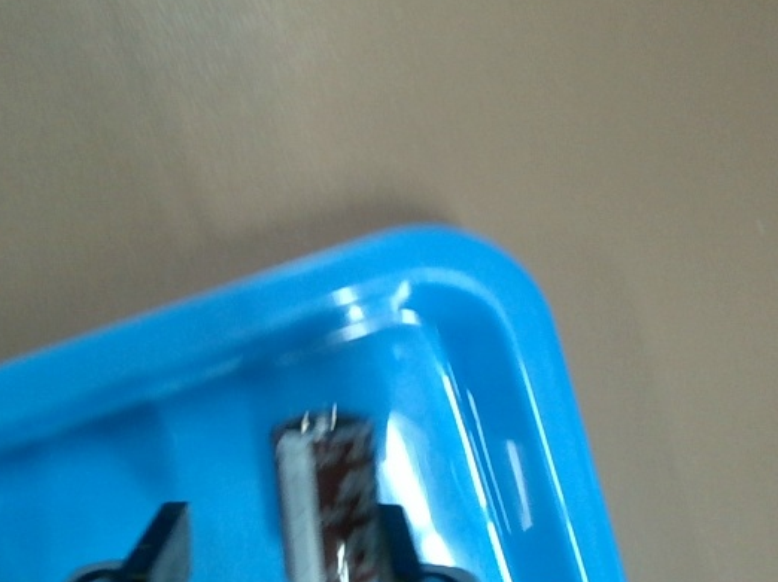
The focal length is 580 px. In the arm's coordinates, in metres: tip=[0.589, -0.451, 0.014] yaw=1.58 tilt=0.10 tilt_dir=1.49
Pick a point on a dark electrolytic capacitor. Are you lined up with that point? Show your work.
Dark electrolytic capacitor: pixel (330, 508)
Where the gripper would land: (281, 553)
Gap right in the image ≈ 0.012 m
Gap up in the image ≈ 0.020 m
Image right, in the arm's axes = (cos(yaw), sin(yaw)) = (cos(1.58), sin(1.58)) = (-0.009, 1.000)
Image up, in the arm's axes = (-sin(yaw), cos(yaw)) = (-1.000, -0.009)
Move = gap right × image right + gap up × image up = 0.012 × (-0.009, 1.000) + 0.020 × (-1.000, -0.009) = (-0.020, 0.012) m
New position = tip + move = (0.589, -0.451) + (-0.020, 0.012) = (0.569, -0.439) m
Length of the move = √((-0.020)² + 0.012²) = 0.023 m
Lined up (within 0.02 m)? 0.023 ≥ 0.02, so no
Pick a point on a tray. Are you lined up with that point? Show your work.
Tray: pixel (491, 285)
Where the gripper would land: (281, 553)
Gap right in the image ≈ 0.055 m
Gap up in the image ≈ 0.074 m
Image right, in the arm's axes = (cos(yaw), sin(yaw)) = (cos(1.58), sin(1.58)) = (-0.009, 1.000)
Image up, in the arm's axes = (-sin(yaw), cos(yaw)) = (-1.000, -0.009)
Move = gap right × image right + gap up × image up = 0.055 × (-0.009, 1.000) + 0.074 × (-1.000, -0.009) = (-0.074, 0.054) m
New position = tip + move = (0.589, -0.451) + (-0.074, 0.054) = (0.515, -0.397) m
Length of the move = √((-0.074)² + 0.054²) = 0.092 m
Lined up (within 0.02 m)? 0.092 ≥ 0.02, so no
